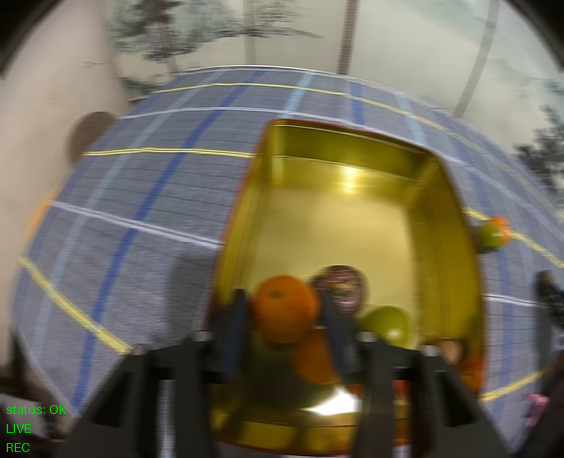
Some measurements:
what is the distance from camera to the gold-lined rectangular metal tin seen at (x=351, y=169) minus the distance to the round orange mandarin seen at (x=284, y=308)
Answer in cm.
My estimate is 11.1 cm.
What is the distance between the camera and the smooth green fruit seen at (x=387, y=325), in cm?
Somewhere near 10.8 cm.
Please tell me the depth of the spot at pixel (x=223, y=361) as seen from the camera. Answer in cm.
The spot at pixel (x=223, y=361) sits about 6.7 cm away.
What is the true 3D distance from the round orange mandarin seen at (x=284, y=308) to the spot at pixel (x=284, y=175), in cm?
Close to 14.0 cm.
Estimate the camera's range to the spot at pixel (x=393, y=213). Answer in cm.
Its depth is about 18.6 cm.
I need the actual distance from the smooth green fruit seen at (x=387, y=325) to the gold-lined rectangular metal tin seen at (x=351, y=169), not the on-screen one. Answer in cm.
16.0 cm or so.
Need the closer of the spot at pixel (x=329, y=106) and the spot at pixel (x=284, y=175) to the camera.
It looks like the spot at pixel (x=284, y=175) is nearer.
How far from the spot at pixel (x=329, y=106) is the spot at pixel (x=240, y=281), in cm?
Roughly 28.9 cm in a straight line.
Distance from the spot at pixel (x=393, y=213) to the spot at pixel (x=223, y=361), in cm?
Estimated: 18.6 cm.
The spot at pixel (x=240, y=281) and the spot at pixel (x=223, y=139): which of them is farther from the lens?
I'd go with the spot at pixel (x=223, y=139).
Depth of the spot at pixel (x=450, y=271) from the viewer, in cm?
The camera is 14.3 cm from the spot at pixel (x=450, y=271).
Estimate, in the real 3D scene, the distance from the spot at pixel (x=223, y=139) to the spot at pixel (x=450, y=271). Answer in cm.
27.8 cm or so.
